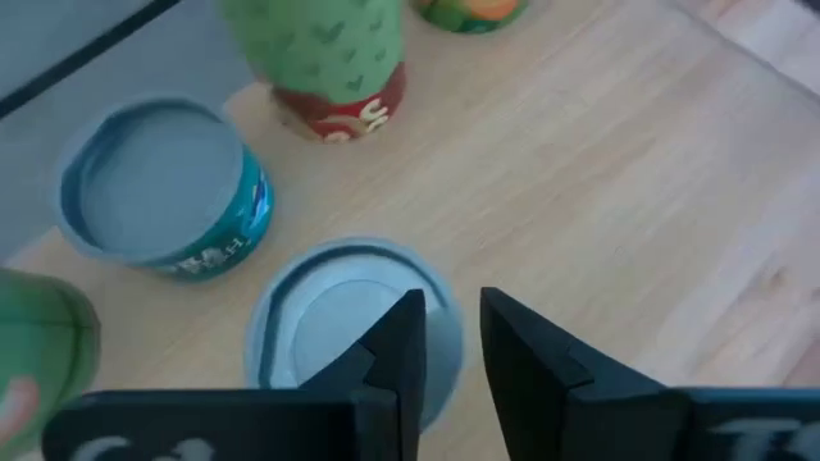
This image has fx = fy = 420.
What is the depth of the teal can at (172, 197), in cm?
14.6
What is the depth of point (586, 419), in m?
0.053
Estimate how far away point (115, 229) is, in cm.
14.1
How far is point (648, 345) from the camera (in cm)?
15.5
